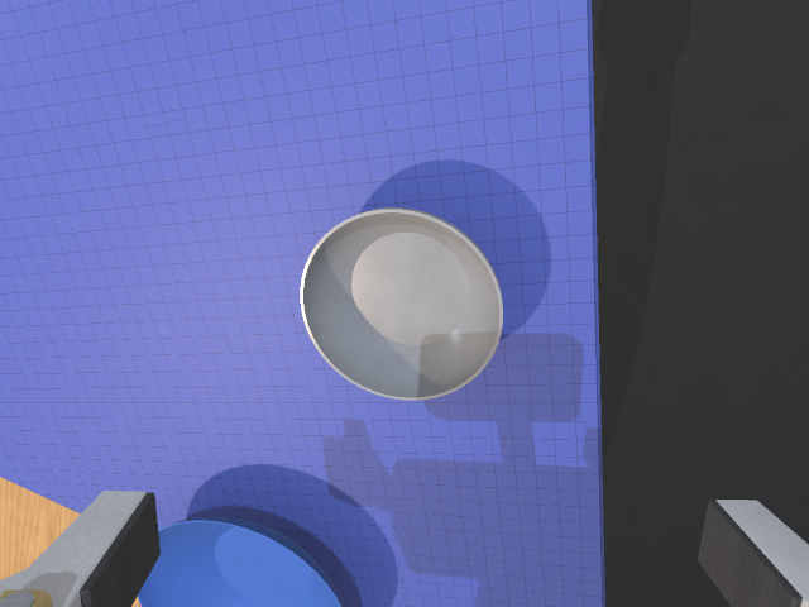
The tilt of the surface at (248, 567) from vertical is 90°.
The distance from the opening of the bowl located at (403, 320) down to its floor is 24 mm.
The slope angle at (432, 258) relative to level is 0°.
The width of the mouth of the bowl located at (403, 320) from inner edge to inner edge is 89 mm.
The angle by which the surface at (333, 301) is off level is 47°.
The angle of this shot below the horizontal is 63°.
